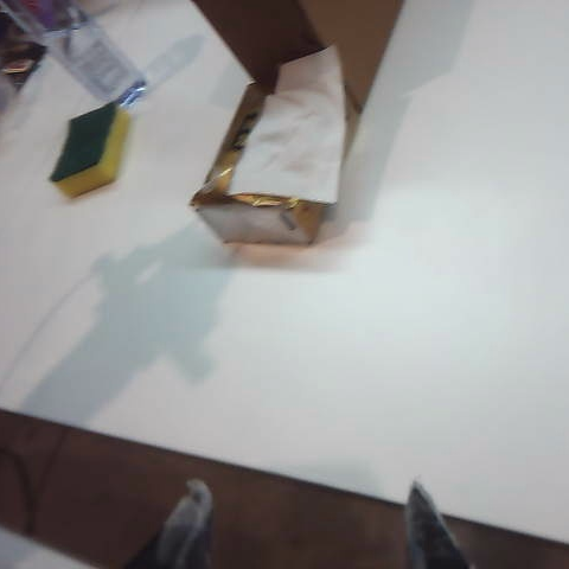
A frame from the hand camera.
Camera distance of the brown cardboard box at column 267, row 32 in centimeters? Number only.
43.9

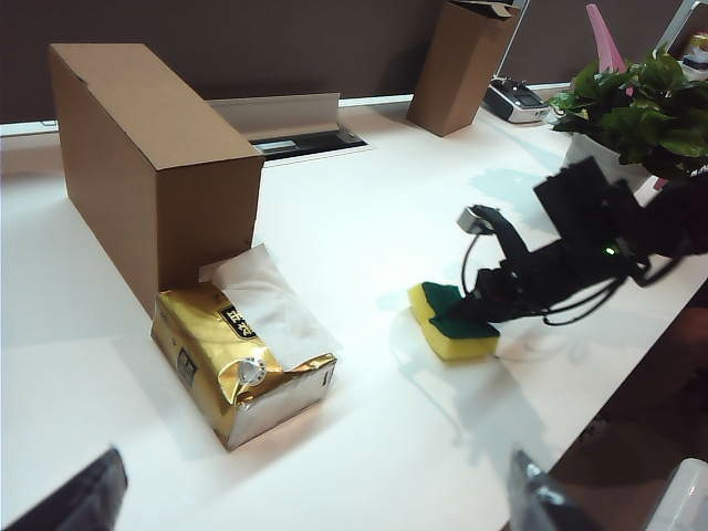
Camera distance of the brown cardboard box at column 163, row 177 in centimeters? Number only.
36.8

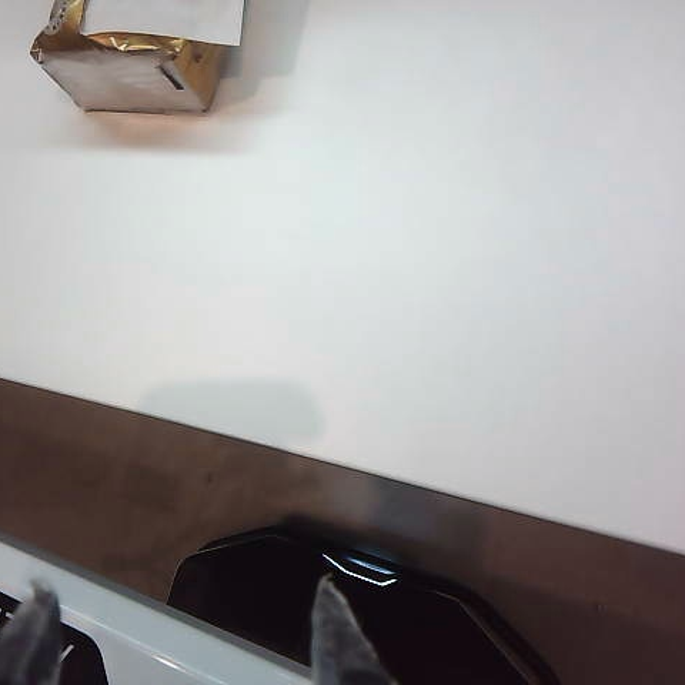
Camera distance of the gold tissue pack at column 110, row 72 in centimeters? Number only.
36.3

